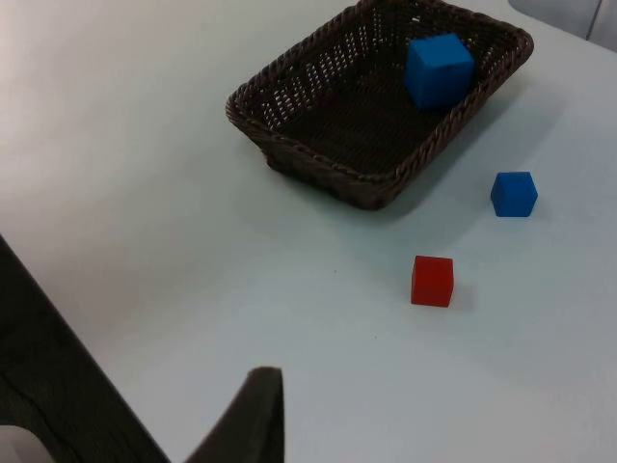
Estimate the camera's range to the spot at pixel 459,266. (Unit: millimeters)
About 496 mm from the camera.
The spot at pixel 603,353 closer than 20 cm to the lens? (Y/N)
N
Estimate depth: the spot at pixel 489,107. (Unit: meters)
Its depth is about 0.641 m.
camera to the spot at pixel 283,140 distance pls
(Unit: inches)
About 19.9 in from the camera.
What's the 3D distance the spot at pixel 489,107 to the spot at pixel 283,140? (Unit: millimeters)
Around 263 mm.
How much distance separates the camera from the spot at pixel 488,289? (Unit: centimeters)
Close to 47.9 cm.
